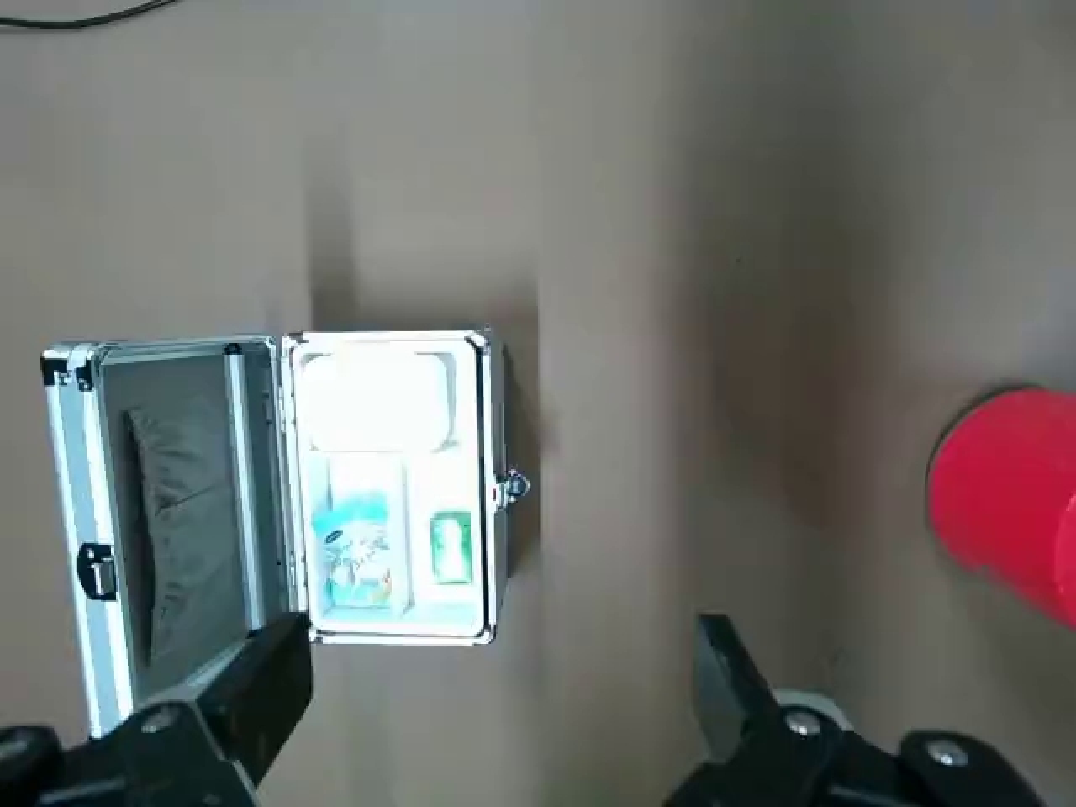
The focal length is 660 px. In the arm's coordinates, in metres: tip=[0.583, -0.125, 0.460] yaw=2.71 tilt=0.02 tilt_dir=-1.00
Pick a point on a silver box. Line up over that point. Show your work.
Silver box: at (263, 379)
Going straight down, the gripper lands at: (550, 410)
Error right in the picture ≈ -0.219 m
Error up in the picture ≈ 0.037 m
Picture right, in the arm's axes = (cos(yaw), sin(yaw)) = (cos(2.71), sin(2.71)) = (-0.908, 0.418)
Picture up, in the arm's axes = (-sin(yaw), cos(yaw)) = (-0.418, -0.908)
Move = error right × picture right + error up × picture up = -0.219 × (-0.908, 0.418) + 0.037 × (-0.418, -0.908) = (0.183, -0.125) m
New position = tip + move = (0.583, -0.125) + (0.183, -0.125) = (0.766, -0.250) m
Distance to move = √(0.183² + (-0.125)²) = 0.222 m
Lined up before moving (within 0.02 m)? 0.222 ≥ 0.02, so no
